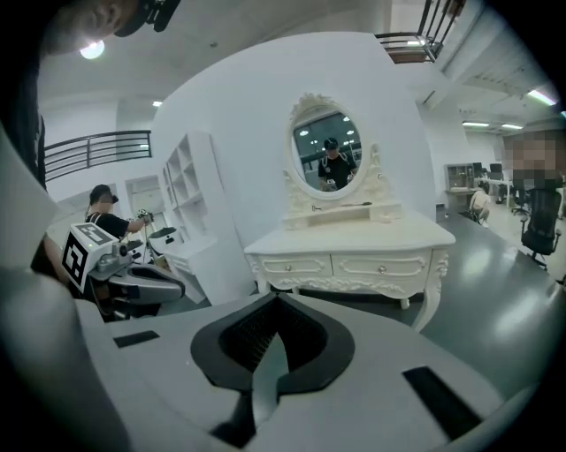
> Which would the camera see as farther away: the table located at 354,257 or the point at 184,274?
The point at 184,274 is further.
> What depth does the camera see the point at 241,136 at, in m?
Somewhere near 1.014 metres.
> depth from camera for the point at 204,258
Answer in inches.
Estimated at 42.7 inches.
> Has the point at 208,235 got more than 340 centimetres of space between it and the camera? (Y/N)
N
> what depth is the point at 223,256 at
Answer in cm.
I'd estimate 124.5 centimetres.
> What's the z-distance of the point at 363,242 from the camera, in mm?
It's 502 millimetres away.
